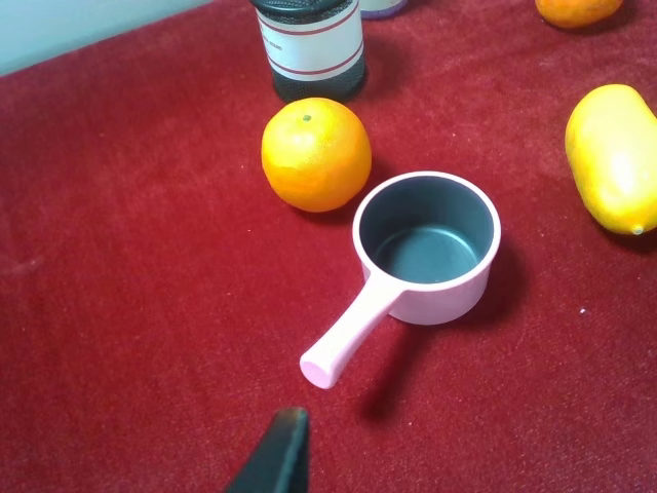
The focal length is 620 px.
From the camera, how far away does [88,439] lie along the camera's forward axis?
1.171 feet

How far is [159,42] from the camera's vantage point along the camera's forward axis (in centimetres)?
56.8

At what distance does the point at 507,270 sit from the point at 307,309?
129mm

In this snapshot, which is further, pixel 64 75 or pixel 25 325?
pixel 64 75

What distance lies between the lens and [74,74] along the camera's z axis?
0.55m

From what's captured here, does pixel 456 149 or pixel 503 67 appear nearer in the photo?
pixel 456 149

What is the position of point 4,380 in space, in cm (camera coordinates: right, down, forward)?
(-20.1, 8.0, 38.3)

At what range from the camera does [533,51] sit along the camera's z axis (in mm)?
513

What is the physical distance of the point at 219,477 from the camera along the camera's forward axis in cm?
33.8

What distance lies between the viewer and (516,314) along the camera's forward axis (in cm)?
37.7

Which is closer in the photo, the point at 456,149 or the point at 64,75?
the point at 456,149

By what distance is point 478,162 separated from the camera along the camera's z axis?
449 millimetres

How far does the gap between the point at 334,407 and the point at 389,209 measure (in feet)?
0.42

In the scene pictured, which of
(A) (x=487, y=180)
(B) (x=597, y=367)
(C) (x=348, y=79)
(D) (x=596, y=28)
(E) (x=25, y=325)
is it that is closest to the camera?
(B) (x=597, y=367)

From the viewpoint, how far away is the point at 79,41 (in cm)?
58.4

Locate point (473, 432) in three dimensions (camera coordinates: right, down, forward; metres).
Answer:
(0.075, 0.099, 0.339)

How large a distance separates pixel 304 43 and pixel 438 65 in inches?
5.09

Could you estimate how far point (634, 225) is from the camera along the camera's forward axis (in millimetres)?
372

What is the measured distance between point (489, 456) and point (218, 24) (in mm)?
442

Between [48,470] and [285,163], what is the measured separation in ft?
0.73

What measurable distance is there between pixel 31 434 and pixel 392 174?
284 mm

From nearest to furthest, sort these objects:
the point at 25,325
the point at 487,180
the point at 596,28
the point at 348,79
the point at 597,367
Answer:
the point at 597,367, the point at 25,325, the point at 487,180, the point at 348,79, the point at 596,28

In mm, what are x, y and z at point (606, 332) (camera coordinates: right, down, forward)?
(158, 48, 365)
